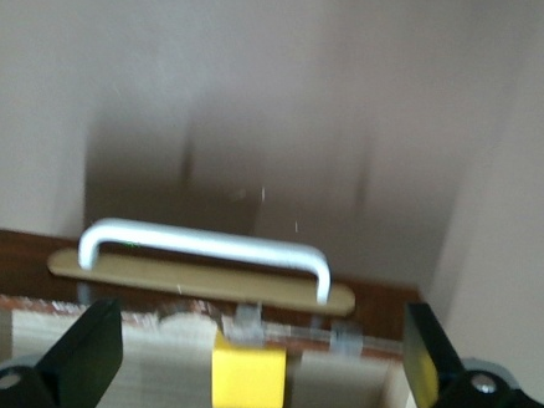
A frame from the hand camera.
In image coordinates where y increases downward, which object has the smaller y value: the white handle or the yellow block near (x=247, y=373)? the white handle
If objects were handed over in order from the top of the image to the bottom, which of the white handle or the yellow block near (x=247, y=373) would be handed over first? the white handle
